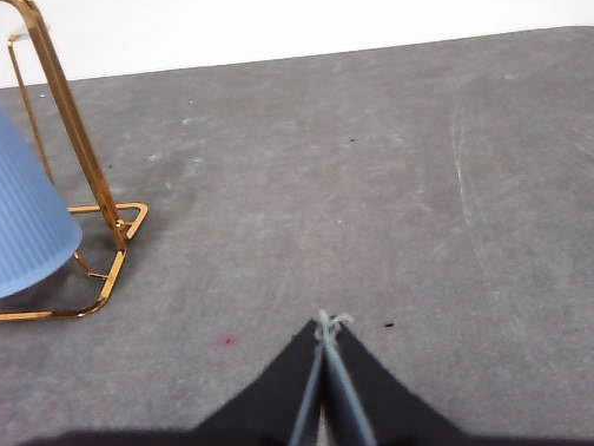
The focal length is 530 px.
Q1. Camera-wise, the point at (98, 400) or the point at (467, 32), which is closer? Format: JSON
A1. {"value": "point at (98, 400)"}

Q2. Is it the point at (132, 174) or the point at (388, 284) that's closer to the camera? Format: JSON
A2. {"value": "point at (388, 284)"}

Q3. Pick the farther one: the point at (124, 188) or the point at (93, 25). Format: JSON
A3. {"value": "point at (93, 25)"}

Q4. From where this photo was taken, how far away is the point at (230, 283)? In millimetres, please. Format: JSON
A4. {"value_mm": 333}

